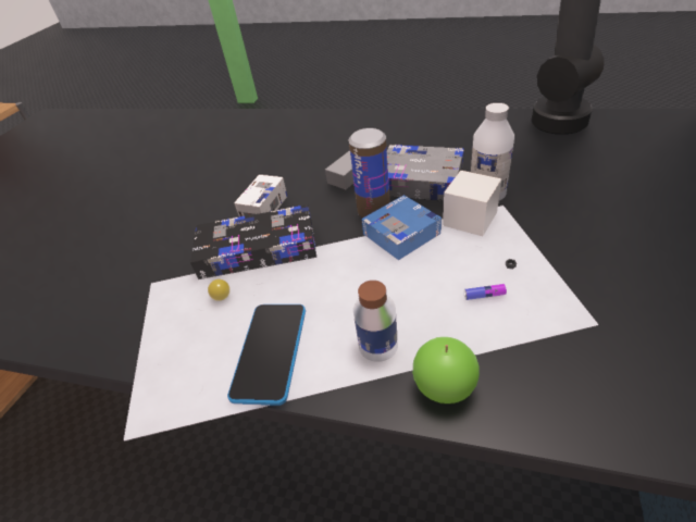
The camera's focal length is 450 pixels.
i need the depth for the ball seen at (219, 289)
(in mm) Reply in plain English. I'd estimate 602 millimeters.
i need the depth for the battery seen at (485, 291)
(in mm) Reply in plain English. I'd estimate 562 millimeters.
i need the depth for the box seen at (261, 196)
(in mm) Reply in plain English. I'd estimate 728 millimeters.
i need the depth for the surface at (225, 253)
(in mm) Reply in plain English. I'd estimate 637 millimeters.
i need the depth for the surface at (181, 128)
(in mm) Reply in plain English. I'd estimate 1044 millimeters.
i need the depth for the surface at (562, 49)
(in mm) Reply in plain English. I'd estimate 763 millimeters.
What's the depth to the surface at (463, 388), in mm? Reply in plain English. It's about 438 millimeters away.
